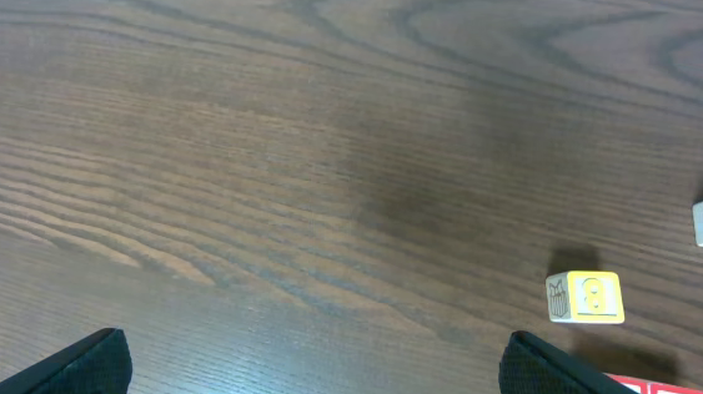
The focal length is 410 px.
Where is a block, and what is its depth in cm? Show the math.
Pixel: (585, 293)
Opposite edges: (585, 271), (585, 322)
Span in the image = 322 - 271 = 51 px
Actual span ~ 3.0 cm
Distance = focal length * actual span / span in the image = 410 * 3.0 / 51 = 24.1 cm
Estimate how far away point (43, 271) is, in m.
0.313
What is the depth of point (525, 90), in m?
0.314
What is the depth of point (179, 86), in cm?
34.8
